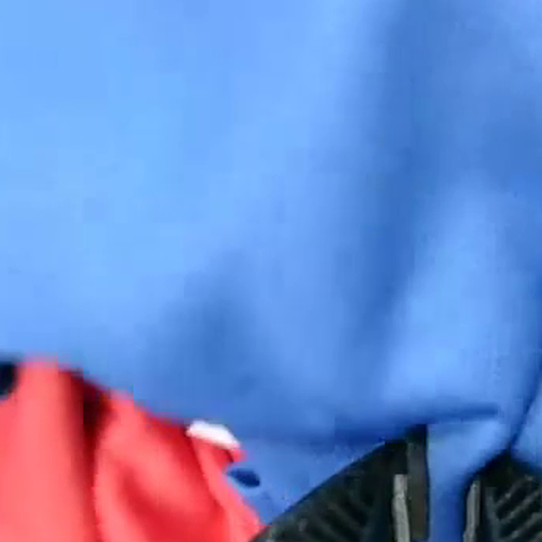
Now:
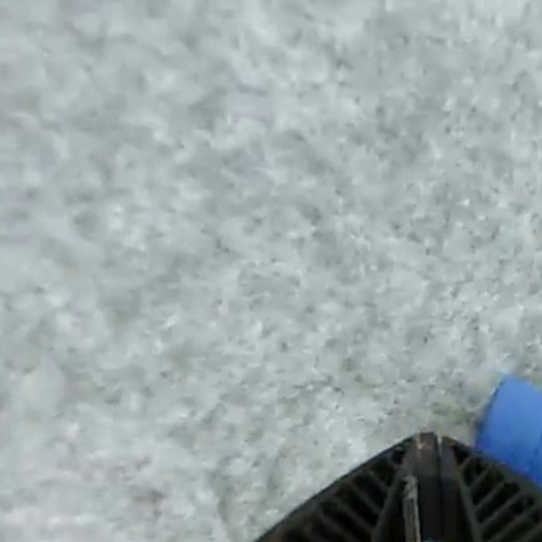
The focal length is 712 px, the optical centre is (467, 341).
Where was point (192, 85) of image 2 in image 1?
out of view
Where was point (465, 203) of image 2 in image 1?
out of view
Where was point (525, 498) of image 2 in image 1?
on the gripper
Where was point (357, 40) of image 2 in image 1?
out of view
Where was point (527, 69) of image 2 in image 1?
out of view
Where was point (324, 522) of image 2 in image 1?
on the gripper
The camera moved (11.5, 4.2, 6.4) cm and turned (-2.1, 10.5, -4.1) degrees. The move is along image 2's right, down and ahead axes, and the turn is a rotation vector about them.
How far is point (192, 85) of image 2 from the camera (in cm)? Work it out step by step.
Same point in image 1: out of view, so can't triangulate
Estimated depth ~ 10.9 cm
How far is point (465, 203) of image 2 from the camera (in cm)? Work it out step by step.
Same point in image 1: out of view, so can't triangulate
Estimated depth ~ 12.3 cm
